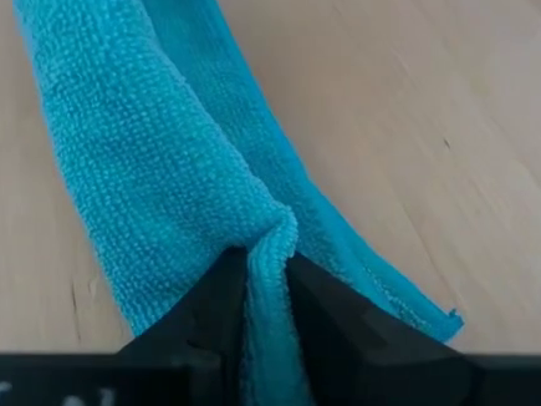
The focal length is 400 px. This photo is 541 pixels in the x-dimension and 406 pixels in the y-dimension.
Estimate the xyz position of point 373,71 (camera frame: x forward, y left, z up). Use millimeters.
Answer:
(146, -36, 46)

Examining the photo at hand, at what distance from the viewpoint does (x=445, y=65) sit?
0.494 feet

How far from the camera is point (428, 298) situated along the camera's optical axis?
0.12 metres

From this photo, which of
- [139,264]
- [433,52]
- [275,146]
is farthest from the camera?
[433,52]

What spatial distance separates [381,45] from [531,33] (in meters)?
0.06

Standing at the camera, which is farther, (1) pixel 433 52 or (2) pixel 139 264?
(1) pixel 433 52

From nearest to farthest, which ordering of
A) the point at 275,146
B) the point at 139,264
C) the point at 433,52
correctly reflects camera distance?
the point at 139,264 < the point at 275,146 < the point at 433,52

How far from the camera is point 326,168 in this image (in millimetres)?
131

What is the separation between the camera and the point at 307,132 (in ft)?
0.44

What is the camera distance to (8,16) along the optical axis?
13.9cm

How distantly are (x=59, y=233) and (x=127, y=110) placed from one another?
1.64 inches

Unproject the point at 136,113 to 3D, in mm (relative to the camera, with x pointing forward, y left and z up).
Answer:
(109, 37, 25)

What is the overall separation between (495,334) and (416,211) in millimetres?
40

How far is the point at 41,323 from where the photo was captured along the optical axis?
0.10 m

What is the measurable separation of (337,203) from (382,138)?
0.093 ft

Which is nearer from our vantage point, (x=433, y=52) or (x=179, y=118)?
(x=179, y=118)

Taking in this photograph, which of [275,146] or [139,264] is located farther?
[275,146]

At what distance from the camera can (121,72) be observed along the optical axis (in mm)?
109

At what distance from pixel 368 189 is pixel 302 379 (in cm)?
6.2

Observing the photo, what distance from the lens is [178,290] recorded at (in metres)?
0.11

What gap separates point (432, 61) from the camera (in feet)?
0.49

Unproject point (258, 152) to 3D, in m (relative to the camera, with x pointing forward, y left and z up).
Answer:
(0.127, 0.004, 0.016)

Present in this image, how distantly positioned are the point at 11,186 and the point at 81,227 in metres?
0.03
